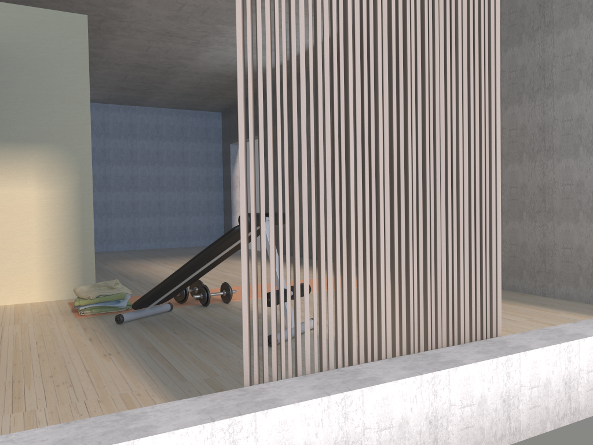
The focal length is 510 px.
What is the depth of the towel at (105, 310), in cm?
403.6
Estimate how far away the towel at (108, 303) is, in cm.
401.3
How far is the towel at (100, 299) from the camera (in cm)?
399.2
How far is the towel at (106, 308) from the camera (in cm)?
403.7
